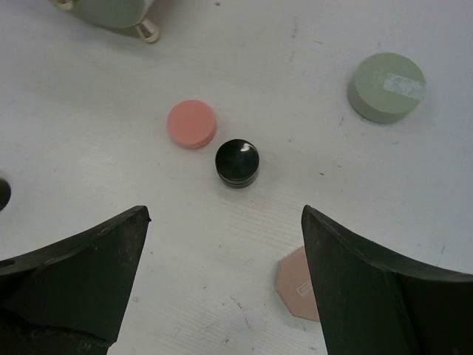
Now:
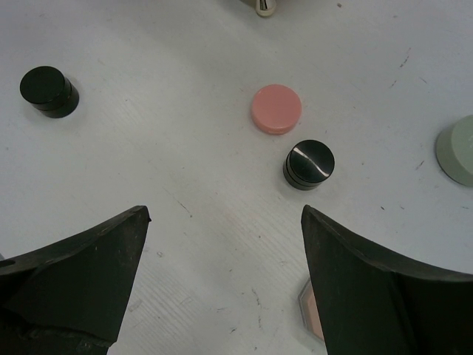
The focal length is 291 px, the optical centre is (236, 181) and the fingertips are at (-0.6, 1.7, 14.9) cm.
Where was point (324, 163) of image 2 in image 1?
[248, 156]
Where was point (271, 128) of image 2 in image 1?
[193, 143]
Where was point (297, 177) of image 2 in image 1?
[229, 180]
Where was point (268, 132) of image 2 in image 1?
[192, 147]
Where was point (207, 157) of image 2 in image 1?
[146, 192]
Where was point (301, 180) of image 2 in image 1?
[234, 180]
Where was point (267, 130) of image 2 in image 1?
[191, 146]
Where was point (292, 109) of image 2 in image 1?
[206, 117]
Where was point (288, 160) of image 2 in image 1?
[216, 166]
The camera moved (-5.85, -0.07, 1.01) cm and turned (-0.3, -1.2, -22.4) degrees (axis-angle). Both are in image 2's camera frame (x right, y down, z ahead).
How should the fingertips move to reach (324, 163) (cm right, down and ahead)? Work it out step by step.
Same point in image 1: (248, 156)
Lens distortion: small
Without the rotation = (248, 156) rotated by (0.3, 1.2, 22.4) degrees = (263, 162)
Shift in x = 263 - 324 = -61 px
Pixels from centre = 263 - 236 = 27 px
Depth = (focal length × move right - pixels from centre × move ahead) / shift = (291 × (-5.85) - 27 × 1.01) / (-61) = (-1702.35 - 27.27) / (-61) = -1729.62 / (-61) = 28.4 cm
Right of the camera = (x - centre x) × depth / focal length = (324 - 236) × 28.4 / 291 = 8.6 cm
Down from the camera = (y - centre y) × depth / focal length = (163 - 181) × 28.4 / 291 = -1.8 cm
From the fingertips = (right, down, depth) - fingertips = (8.6, -1.8, 28.4) - (-0.6, 1.7, 14.9) = (9.2, -3.5, 13.5) cm
Between the fingers? no
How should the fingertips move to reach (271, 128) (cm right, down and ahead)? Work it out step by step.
Same point in image 1: (193, 143)
Lens distortion: small
Without the rotation = (193, 143) rotated by (0.3, 1.2, 22.4) degrees = (217, 129)
Shift in x = 217 - 271 = -54 px
Pixels from centre = 217 - 236 = -19 px
Depth = (focal length × move right - pixels from centre × move ahead) / shift = (291 × (-5.85) - (-19) × 1.01) / (-54) = (-1702.35 - (-19.19)) / (-54) = -1683.16 / (-54) = 31.2 cm
Right of the camera = (x - centre x) × depth / focal length = (271 - 236) × 31.2 / 291 = 3.8 cm
Down from the camera = (y - centre y) × depth / focal length = (128 - 181) × 31.2 / 291 = -5.7 cm
From the fingertips = (right, down, depth) - fingertips = (3.8, -5.7, 31.2) - (-0.6, 1.7, 14.9) = (4.4, -7.4, 16.3) cm
Between the fingers? no
